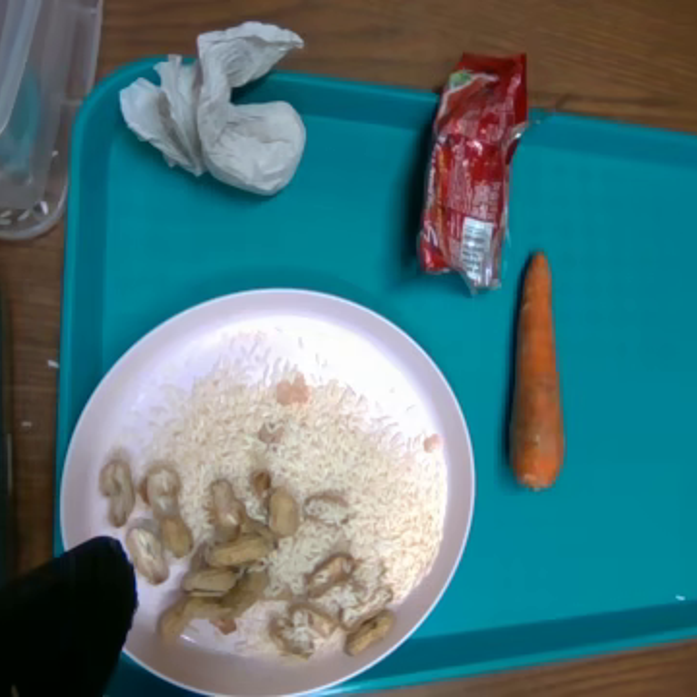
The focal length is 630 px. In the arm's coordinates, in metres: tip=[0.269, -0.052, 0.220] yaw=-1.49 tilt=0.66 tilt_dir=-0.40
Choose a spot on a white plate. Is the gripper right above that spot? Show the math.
White plate: pixel (343, 345)
Going straight down, the gripper lands at: (278, 470)
Gap right in the image ≈ 0.030 m
Gap up in the image ≈ 0.061 m
Image right, in the arm's axes = (cos(yaw), sin(yaw)) = (cos(-1.49), sin(-1.49)) = (0.081, -0.997)
Image up, in the arm's axes = (-sin(yaw), cos(yaw)) = (0.997, 0.081)
Move = gap right × image right + gap up × image up = 0.030 × (0.081, -0.997) + 0.061 × (0.997, 0.081) = (0.063, -0.025) m
Goal = tip + move = (0.269, -0.052) + (0.063, -0.025) = (0.332, -0.077) m
Distance to move = √(0.063² + (-0.025)²) = 0.068 m
Lined up (within 0.02 m)? 0.068 ≥ 0.02, so no
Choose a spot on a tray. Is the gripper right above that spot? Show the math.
Tray: pixel (593, 574)
Going straight down, the gripper lands at: (278, 470)
Gap right in the image ≈ 0.180 m
Gap up in the image ≈ -0.063 m
Image right, in the arm's axes = (cos(yaw), sin(yaw)) = (cos(-1.49), sin(-1.49)) = (0.081, -0.997)
Image up, in the arm's axes = (-sin(yaw), cos(yaw)) = (0.997, 0.081)
Move = gap right × image right + gap up × image up = 0.180 × (0.081, -0.997) + (-0.063) × (0.997, 0.081) = (-0.048, -0.185) m
Goal = tip + move = (0.269, -0.052) + (-0.048, -0.185) = (0.221, -0.237) m
Distance to move = √((-0.048)² + (-0.185)²) = 0.191 m
Lined up (within 0.02 m)? 0.191 ≥ 0.02, so no
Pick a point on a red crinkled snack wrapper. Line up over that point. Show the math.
Red crinkled snack wrapper: pixel (481, 115)
Going straight down, the gripper lands at: (278, 470)
Gap right in the image ≈ 0.098 m
Gap up in the image ≈ 0.188 m
Image right, in the arm's axes = (cos(yaw), sin(yaw)) = (cos(-1.49), sin(-1.49)) = (0.081, -0.997)
Image up, in the arm's axes = (-sin(yaw), cos(yaw)) = (0.997, 0.081)
Move = gap right × image right + gap up × image up = 0.098 × (0.081, -0.997) + 0.188 × (0.997, 0.081) = (0.195, -0.082) m
Goal = tip + move = (0.269, -0.052) + (0.195, -0.082) = (0.464, -0.134) m
Distance to move = √(0.195² + (-0.082)²) = 0.212 m
Lined up to begin with (within 0.02 m)? 0.212 ≥ 0.02, so no
